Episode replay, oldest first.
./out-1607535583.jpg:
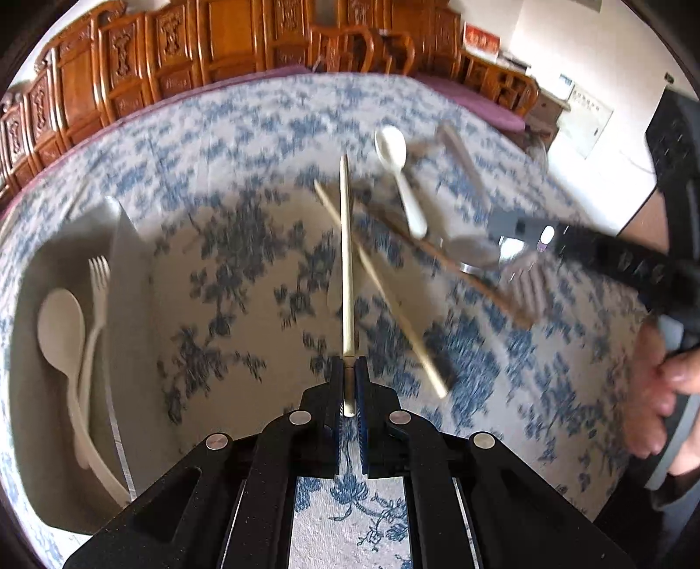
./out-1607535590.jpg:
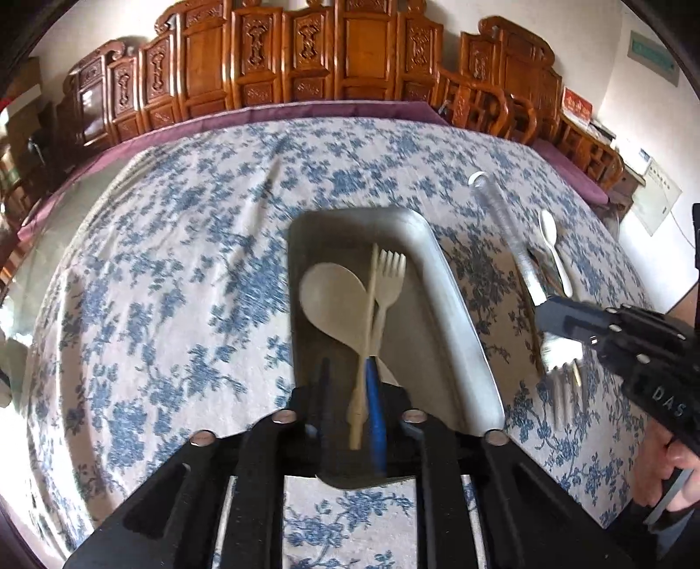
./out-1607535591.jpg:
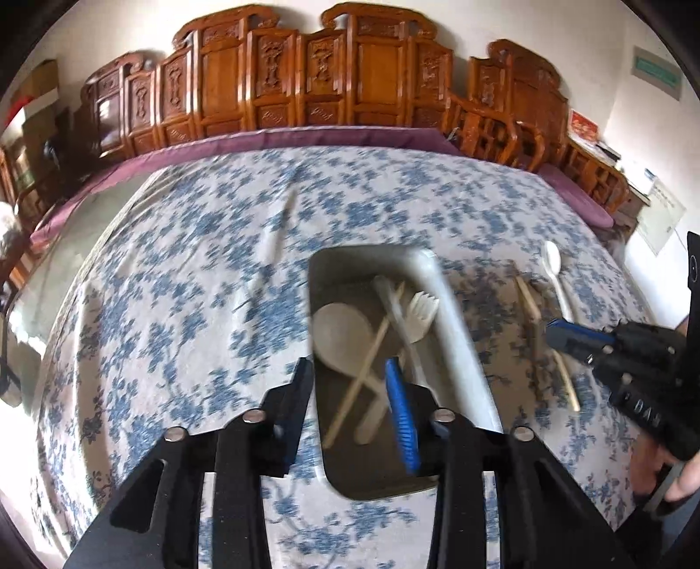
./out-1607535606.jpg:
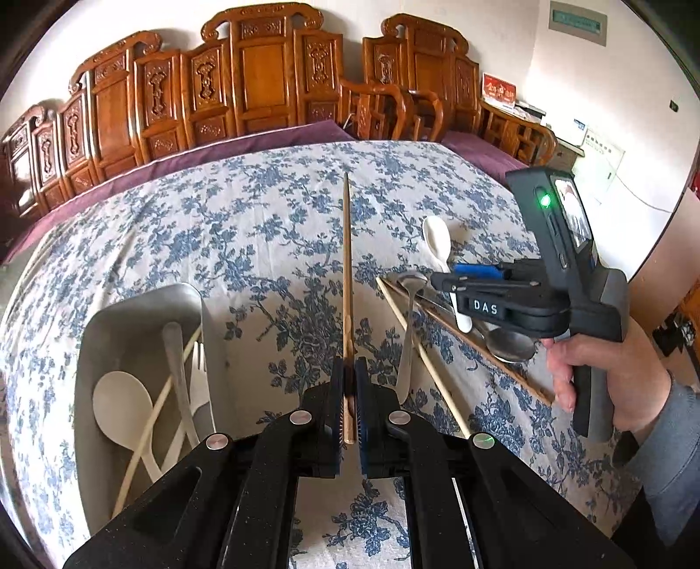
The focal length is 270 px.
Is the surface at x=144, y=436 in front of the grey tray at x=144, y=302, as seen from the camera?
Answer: yes
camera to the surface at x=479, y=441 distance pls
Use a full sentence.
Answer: The surface at x=479, y=441 is at a depth of 6.0 cm.
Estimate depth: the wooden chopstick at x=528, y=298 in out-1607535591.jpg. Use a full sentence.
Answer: The depth of the wooden chopstick at x=528, y=298 in out-1607535591.jpg is 29.4 cm.
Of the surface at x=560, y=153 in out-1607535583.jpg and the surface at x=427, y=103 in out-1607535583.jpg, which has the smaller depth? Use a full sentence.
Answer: Comparing how far the surface at x=560, y=153 in out-1607535583.jpg and the surface at x=427, y=103 in out-1607535583.jpg are from the camera, the nearer is the surface at x=427, y=103 in out-1607535583.jpg.
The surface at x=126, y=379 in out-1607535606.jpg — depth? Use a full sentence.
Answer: The surface at x=126, y=379 in out-1607535606.jpg sits 14.0 cm from the camera.
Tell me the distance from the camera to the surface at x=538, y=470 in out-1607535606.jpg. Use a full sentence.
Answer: The surface at x=538, y=470 in out-1607535606.jpg is at a depth of 13.8 cm.
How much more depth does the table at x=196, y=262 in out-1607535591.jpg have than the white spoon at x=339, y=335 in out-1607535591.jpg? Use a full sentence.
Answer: The distance from the camera to the table at x=196, y=262 in out-1607535591.jpg exceeds that to the white spoon at x=339, y=335 in out-1607535591.jpg by 8.6 cm.
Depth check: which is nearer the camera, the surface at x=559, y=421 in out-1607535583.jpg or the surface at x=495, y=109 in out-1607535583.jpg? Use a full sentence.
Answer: Weighing the surface at x=559, y=421 in out-1607535583.jpg against the surface at x=495, y=109 in out-1607535583.jpg for camera distance, the nearer is the surface at x=559, y=421 in out-1607535583.jpg.
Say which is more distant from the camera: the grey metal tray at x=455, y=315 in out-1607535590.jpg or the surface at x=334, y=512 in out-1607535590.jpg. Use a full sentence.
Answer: Of the grey metal tray at x=455, y=315 in out-1607535590.jpg and the surface at x=334, y=512 in out-1607535590.jpg, the more distant from the viewpoint is the grey metal tray at x=455, y=315 in out-1607535590.jpg.
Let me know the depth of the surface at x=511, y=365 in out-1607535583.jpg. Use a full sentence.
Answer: The estimated depth of the surface at x=511, y=365 in out-1607535583.jpg from the camera is 15.4 cm.
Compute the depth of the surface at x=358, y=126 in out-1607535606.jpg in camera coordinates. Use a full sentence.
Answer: From the lens, the surface at x=358, y=126 in out-1607535606.jpg is about 90.1 cm away.
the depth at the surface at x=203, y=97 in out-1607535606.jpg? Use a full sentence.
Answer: Along the camera's viewing axis, the surface at x=203, y=97 in out-1607535606.jpg is 78.7 cm out.
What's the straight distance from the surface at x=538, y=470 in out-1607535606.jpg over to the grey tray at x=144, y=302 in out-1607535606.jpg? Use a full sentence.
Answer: The grey tray at x=144, y=302 in out-1607535606.jpg lies at a distance from the surface at x=538, y=470 in out-1607535606.jpg of about 34.6 cm.
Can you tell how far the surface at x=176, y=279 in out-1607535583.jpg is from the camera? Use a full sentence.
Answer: The surface at x=176, y=279 in out-1607535583.jpg appears at a camera distance of 16.2 cm.
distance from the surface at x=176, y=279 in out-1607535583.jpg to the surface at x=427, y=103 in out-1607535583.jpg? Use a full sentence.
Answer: Taking depth into account, the surface at x=176, y=279 in out-1607535583.jpg and the surface at x=427, y=103 in out-1607535583.jpg are 49.9 cm apart.
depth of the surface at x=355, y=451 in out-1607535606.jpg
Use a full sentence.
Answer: The estimated depth of the surface at x=355, y=451 in out-1607535606.jpg from the camera is 15.7 cm.
